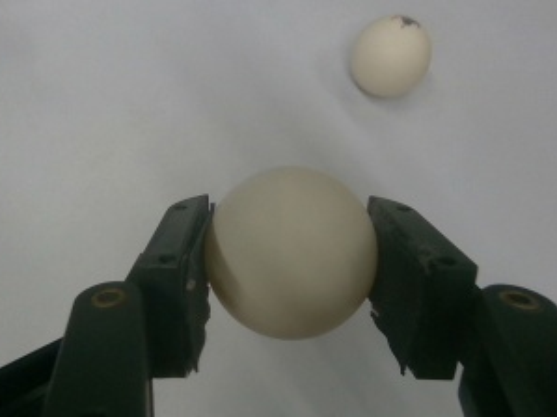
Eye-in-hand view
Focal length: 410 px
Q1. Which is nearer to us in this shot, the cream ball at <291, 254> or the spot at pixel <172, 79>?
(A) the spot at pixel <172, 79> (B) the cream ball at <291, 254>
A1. (B)

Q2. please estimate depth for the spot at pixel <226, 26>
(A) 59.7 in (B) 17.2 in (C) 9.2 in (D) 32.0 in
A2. (C)

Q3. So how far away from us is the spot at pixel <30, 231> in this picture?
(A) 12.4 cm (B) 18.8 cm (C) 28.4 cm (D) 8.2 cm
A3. (B)

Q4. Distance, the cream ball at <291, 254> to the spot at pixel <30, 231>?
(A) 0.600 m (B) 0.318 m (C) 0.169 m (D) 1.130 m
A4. (C)

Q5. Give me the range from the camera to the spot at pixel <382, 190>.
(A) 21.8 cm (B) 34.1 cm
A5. (A)

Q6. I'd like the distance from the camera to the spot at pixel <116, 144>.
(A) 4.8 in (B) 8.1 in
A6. (B)

